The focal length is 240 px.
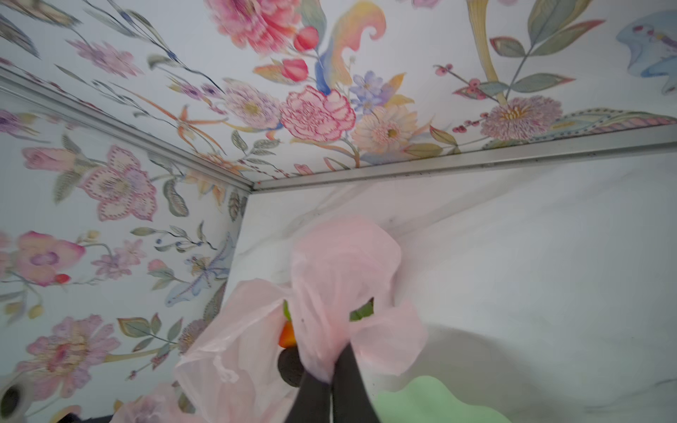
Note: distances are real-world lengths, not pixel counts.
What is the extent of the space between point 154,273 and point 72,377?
0.229 meters

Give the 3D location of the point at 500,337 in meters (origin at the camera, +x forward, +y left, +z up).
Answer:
(0.306, -0.222, -0.167)

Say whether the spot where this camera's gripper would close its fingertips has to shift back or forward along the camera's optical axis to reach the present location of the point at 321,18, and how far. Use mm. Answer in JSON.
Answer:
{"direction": "forward", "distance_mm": 167}

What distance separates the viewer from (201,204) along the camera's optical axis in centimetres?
71.9

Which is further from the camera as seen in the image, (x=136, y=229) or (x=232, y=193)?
(x=232, y=193)

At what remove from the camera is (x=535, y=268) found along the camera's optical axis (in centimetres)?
30.6

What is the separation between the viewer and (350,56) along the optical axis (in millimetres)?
301

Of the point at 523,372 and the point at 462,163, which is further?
the point at 462,163

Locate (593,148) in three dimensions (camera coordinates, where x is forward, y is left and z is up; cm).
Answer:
(31.1, -34.9, 6.3)

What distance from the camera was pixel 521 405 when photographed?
278mm

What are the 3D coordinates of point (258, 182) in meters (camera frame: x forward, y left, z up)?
(0.800, 0.240, 0.059)

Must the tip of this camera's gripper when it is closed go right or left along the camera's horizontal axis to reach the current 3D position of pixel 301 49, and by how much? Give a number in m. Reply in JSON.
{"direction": "left", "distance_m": 0.034}

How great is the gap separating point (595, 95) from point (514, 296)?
25.2cm

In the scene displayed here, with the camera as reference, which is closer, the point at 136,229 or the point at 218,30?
the point at 218,30

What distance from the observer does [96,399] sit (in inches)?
20.91

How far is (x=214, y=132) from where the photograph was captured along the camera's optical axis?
538mm

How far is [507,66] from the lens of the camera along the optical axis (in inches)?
10.89

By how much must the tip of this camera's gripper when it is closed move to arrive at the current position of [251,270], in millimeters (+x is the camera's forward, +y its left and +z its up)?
(563, 214, -131)

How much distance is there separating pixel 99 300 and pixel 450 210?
766 mm

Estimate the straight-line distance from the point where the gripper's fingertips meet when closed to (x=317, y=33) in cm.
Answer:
29.8

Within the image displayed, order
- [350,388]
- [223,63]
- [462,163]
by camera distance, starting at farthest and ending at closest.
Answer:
1. [462,163]
2. [223,63]
3. [350,388]

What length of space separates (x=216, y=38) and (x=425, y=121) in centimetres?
32.0

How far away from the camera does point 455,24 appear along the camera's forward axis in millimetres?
244

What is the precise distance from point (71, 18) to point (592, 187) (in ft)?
2.304

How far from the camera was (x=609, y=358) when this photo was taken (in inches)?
9.85

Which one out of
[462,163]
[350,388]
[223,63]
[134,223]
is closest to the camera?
[350,388]

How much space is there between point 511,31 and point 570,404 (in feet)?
1.235
